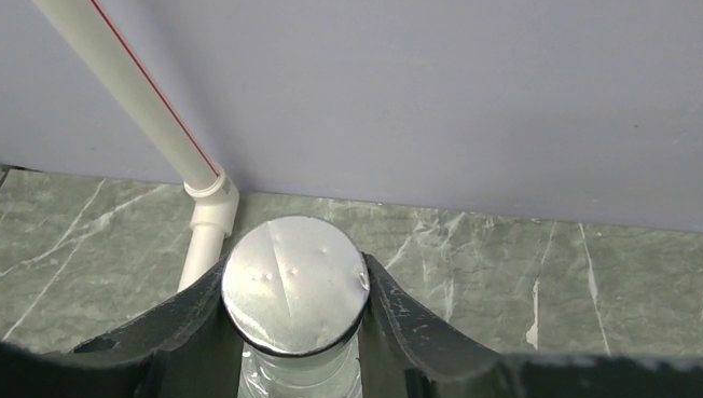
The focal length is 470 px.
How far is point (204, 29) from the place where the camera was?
26.4 cm

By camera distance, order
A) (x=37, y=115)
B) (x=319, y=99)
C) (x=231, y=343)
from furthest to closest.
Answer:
(x=37, y=115) → (x=319, y=99) → (x=231, y=343)

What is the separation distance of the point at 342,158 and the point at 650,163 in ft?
0.653

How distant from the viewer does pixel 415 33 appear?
24.3 cm

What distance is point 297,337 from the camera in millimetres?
108

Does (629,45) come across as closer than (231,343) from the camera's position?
No

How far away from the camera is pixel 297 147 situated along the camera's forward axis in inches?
13.75

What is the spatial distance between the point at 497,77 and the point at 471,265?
149 mm

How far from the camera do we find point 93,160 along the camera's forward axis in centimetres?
42.7

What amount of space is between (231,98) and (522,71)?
0.603ft

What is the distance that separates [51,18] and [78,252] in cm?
25.6

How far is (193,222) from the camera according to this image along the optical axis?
36.7cm

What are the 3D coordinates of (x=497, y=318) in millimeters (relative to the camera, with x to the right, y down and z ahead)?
(102, 84, 332)

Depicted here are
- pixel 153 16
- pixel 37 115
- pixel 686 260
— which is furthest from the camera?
pixel 37 115

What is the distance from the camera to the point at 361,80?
0.278 meters

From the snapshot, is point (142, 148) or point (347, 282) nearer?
point (347, 282)

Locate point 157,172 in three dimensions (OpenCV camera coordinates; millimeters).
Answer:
(-179, -25, 421)

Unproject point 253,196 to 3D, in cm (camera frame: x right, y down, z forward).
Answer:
(-8.6, -0.2, 40.6)

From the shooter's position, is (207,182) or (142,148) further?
(142,148)

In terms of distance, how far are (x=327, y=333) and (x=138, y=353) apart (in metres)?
0.049

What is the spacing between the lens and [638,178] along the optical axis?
311 mm

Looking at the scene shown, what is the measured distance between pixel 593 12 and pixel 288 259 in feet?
0.614

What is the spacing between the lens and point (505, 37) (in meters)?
0.236
